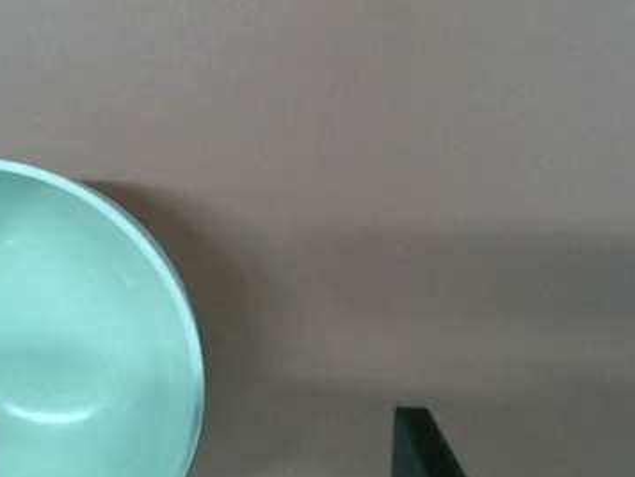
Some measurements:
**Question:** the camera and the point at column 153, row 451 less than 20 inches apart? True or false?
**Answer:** true

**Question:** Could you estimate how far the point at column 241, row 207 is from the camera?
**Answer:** 9.8 inches

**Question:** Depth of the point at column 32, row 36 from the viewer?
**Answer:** 9.3 inches

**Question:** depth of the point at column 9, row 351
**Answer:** 10.2 inches

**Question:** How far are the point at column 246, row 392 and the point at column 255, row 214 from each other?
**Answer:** 2.7 inches

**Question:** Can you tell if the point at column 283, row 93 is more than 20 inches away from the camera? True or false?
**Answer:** false

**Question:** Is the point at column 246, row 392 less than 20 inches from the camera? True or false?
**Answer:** true

